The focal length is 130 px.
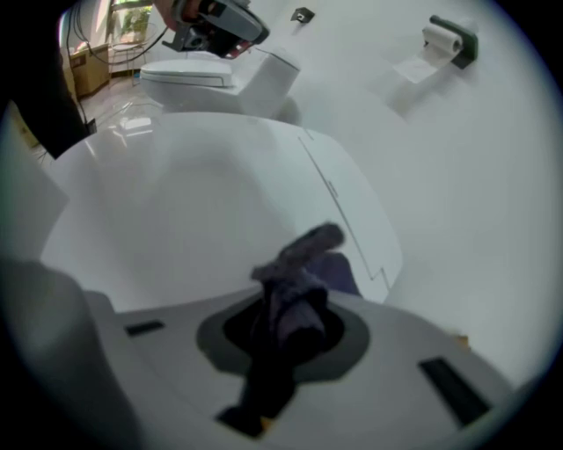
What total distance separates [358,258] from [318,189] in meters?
0.126

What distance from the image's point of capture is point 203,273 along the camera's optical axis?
97mm

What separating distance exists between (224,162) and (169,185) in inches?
2.73

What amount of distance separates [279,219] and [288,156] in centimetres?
11.8

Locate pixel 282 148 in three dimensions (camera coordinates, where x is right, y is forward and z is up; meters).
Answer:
(-0.001, 0.208, 0.125)

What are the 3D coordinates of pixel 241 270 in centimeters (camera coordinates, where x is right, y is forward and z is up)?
(-3.7, 11.3, -4.3)

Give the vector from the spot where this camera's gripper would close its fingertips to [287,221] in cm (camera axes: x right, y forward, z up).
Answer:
(1.2, 4.9, 5.4)

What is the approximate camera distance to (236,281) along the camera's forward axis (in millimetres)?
107

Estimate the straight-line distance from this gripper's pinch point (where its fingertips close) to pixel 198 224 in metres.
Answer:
0.087

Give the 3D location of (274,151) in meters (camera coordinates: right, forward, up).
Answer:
(-0.013, 0.196, 0.113)

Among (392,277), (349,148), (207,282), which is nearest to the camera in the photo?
(207,282)

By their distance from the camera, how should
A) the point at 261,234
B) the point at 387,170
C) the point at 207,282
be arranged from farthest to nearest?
the point at 387,170
the point at 261,234
the point at 207,282

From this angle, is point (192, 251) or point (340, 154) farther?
point (340, 154)

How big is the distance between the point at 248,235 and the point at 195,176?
0.087 meters

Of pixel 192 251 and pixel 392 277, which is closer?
pixel 192 251

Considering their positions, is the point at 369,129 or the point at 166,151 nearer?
the point at 166,151

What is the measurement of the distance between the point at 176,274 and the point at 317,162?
26.6 centimetres

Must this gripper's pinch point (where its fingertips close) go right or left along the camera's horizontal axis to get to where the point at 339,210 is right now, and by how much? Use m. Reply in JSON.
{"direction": "right", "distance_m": 0.101}

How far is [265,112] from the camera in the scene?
0.556 metres

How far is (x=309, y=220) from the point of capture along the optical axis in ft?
0.562

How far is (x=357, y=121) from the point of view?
40.9cm

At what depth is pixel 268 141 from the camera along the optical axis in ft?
0.655

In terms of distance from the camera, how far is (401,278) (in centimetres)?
35.5

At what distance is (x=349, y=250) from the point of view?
0.185 metres

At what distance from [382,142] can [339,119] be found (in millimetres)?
227

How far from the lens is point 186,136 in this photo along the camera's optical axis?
0.133m

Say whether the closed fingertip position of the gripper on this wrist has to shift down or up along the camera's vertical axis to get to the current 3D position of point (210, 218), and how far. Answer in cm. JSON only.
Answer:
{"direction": "up", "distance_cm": 5.7}
